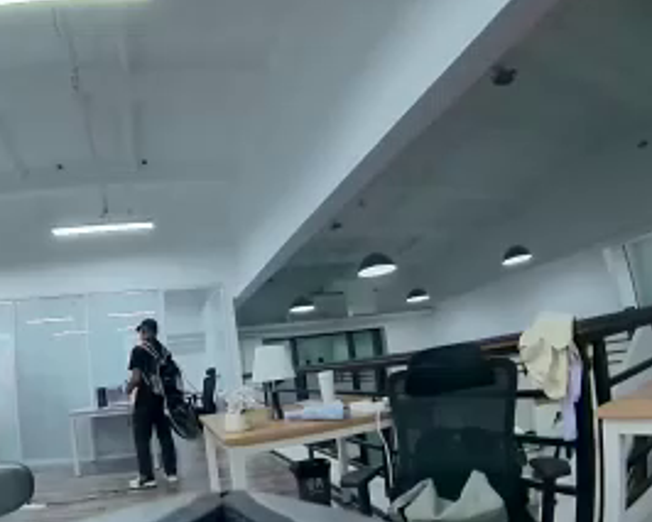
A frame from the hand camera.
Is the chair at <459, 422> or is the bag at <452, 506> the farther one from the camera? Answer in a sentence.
It's the chair.
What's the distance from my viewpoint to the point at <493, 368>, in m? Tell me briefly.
1.37 m from the camera.
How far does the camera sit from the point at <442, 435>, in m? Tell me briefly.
1.34 m.
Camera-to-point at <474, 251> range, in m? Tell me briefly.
Roughly 7.31 m.
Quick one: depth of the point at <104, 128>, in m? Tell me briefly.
3.54 m, roughly.
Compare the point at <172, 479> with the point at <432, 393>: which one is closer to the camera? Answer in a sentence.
That would be the point at <432, 393>.
